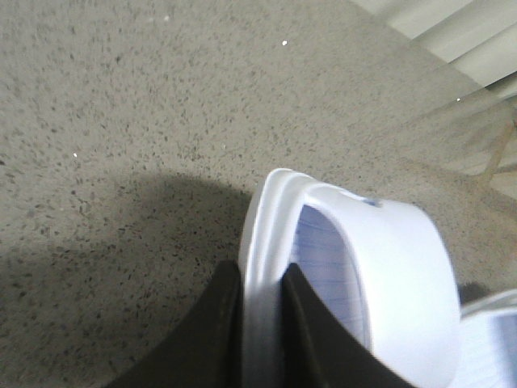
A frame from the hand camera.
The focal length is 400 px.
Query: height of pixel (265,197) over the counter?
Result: ~10.4 cm
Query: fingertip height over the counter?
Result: ~9.9 cm
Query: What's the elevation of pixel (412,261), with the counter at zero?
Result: ~11.7 cm
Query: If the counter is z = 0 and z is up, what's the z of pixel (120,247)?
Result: ~0.0 cm
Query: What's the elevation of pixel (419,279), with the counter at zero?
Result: ~11.8 cm
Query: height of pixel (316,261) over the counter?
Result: ~9.2 cm
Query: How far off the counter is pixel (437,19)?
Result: ~4.3 cm
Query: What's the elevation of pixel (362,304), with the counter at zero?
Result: ~11.0 cm
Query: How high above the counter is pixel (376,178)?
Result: ~0.0 cm
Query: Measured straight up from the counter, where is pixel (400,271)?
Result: ~11.7 cm
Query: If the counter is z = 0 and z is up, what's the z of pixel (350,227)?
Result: ~11.1 cm
